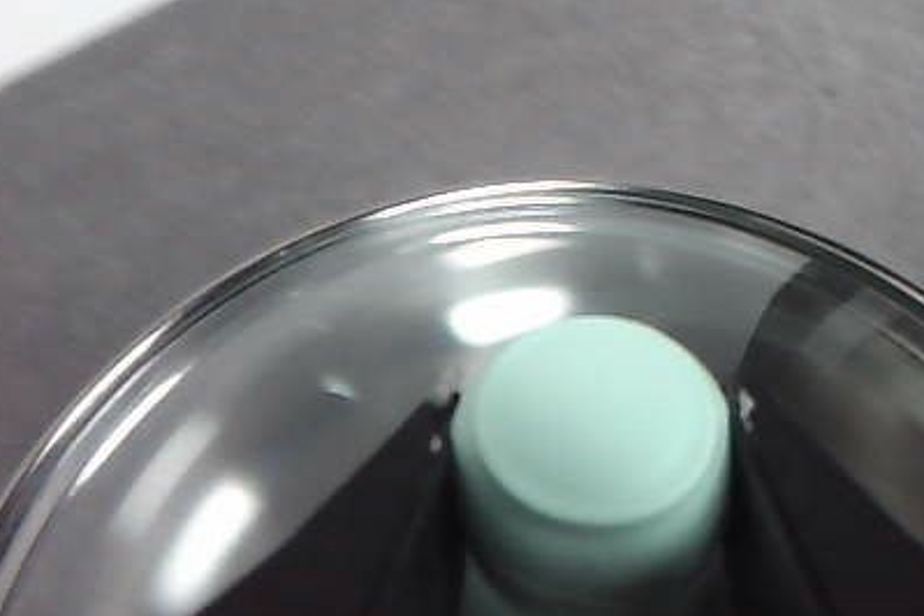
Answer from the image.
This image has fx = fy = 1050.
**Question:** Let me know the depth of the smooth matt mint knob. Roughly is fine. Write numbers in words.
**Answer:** Ten centimetres.

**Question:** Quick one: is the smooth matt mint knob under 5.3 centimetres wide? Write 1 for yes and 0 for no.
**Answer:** 1

